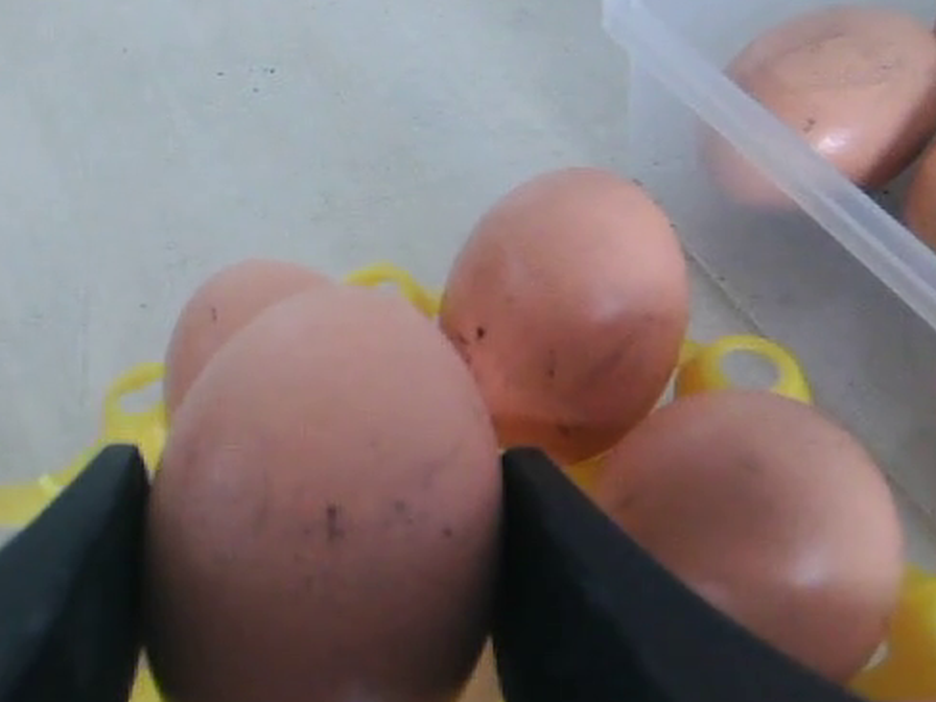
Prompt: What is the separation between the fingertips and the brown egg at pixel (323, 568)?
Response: About 0.03 m.

